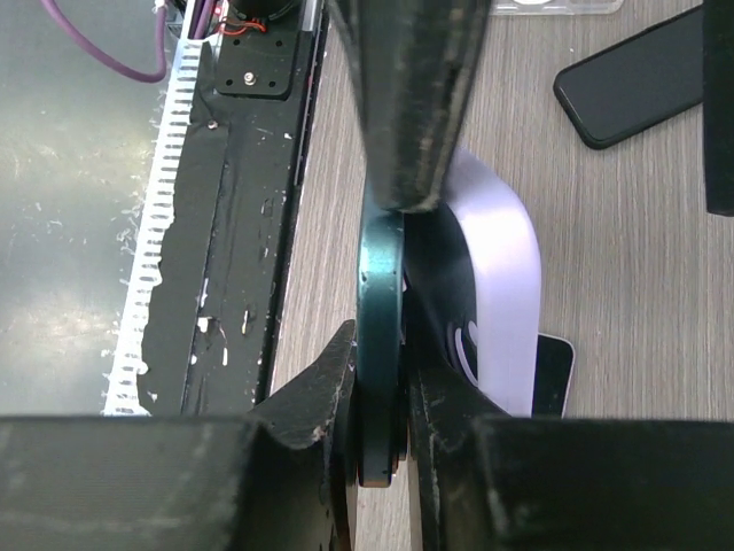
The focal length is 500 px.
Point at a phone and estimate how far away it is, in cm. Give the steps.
Location: (630, 86)
Edge pixels: (623, 41), (662, 121)
Apparent size = √((662 - 623)² + (121 - 41)²) = 89 px
Physical size ≈ 7.5 cm
Distance from the camera = focal length · physical size / apparent size = 500 · 7.5 / 89 = 42.1 cm
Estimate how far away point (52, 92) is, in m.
0.466
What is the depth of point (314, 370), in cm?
10.4
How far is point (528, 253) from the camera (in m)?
0.083
